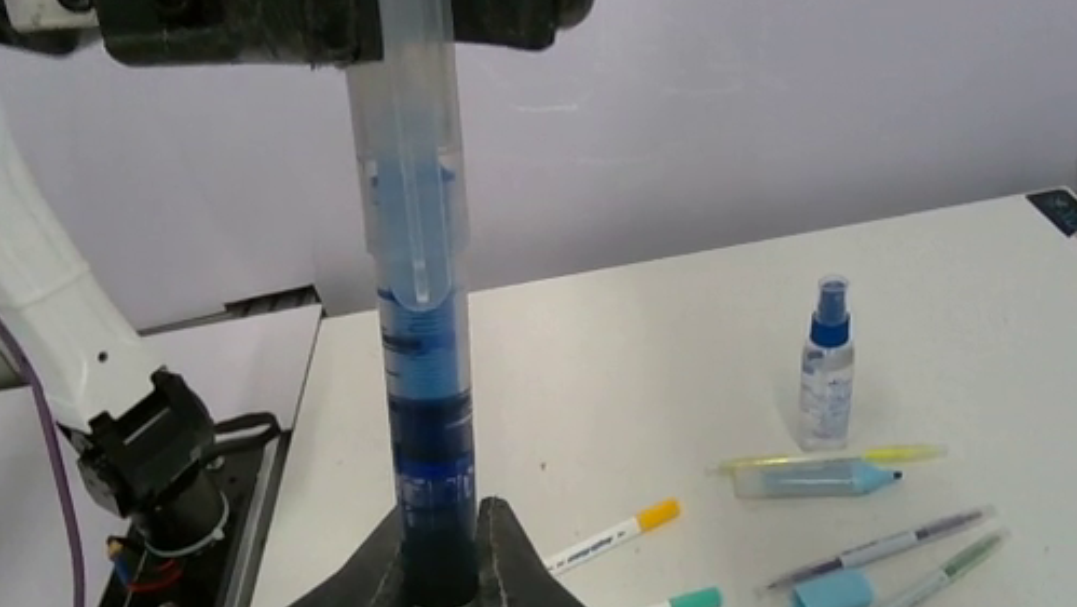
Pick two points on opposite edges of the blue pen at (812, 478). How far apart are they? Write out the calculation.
True size ~ 10.4 cm
Opposite edges: (735, 481), (901, 476)
Size in pixels = sqrt((901 - 735)**2 + (481 - 476)**2) = 166 px
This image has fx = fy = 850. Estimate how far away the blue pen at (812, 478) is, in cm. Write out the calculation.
Depth = focal length * true size / size in pixels = 850 * 10.4 / 166 = 53.3 cm
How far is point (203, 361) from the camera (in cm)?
81.6
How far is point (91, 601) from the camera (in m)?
0.612
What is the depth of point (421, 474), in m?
0.098
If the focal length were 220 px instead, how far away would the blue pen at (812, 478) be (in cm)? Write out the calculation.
Depth = focal length * true size / size in pixels = 220 * 10.4 / 166 = 13.8 cm
